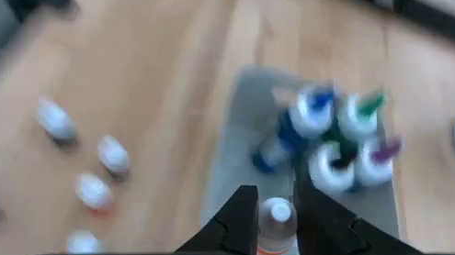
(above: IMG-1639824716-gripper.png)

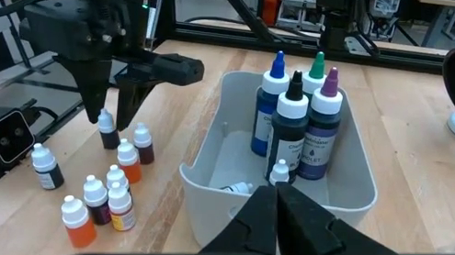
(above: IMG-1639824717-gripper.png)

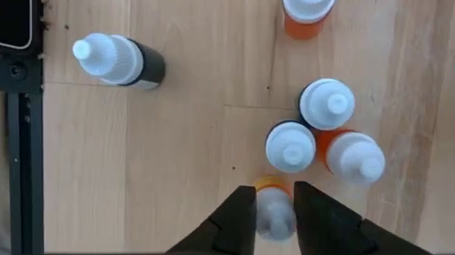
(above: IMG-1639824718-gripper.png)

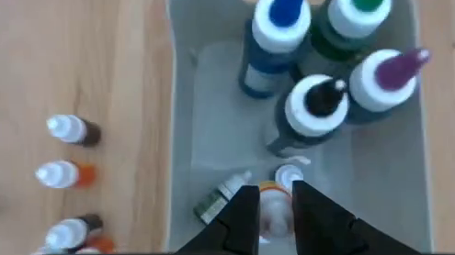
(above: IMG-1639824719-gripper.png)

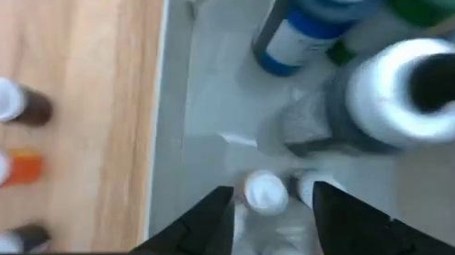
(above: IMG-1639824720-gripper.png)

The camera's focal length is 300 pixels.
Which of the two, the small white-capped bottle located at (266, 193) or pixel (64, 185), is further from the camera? That would be pixel (64, 185).
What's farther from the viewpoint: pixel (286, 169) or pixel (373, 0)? Pixel (286, 169) lies farther out.
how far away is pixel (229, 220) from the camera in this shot Approximately 8.8cm.
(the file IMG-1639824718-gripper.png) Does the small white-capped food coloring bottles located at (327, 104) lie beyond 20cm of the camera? No
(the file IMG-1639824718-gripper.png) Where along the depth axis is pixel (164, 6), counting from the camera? Estimated at 13.9cm.
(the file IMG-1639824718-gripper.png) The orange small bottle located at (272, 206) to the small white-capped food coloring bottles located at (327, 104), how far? approx 3.7cm
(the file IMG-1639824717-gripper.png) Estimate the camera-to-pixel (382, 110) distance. Depth: 45.3cm.
